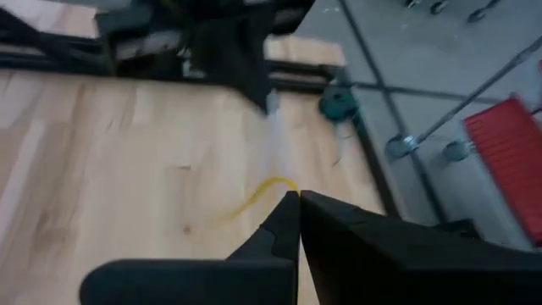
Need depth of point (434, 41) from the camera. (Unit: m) About 2.59 m.
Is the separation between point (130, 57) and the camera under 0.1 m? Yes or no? No.
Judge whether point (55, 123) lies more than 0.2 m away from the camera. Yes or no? Yes.
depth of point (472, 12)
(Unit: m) About 3.19 m.
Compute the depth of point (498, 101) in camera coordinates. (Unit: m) About 2.18 m.
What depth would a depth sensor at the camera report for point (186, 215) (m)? About 0.38 m.
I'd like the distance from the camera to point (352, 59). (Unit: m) About 2.04 m.
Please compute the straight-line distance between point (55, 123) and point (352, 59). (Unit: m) About 1.99 m.
